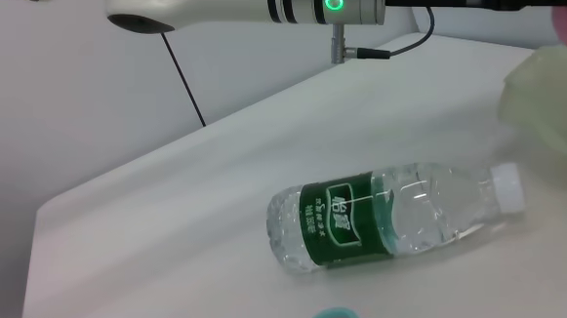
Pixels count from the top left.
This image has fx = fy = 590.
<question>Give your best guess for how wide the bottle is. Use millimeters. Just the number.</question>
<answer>60</answer>
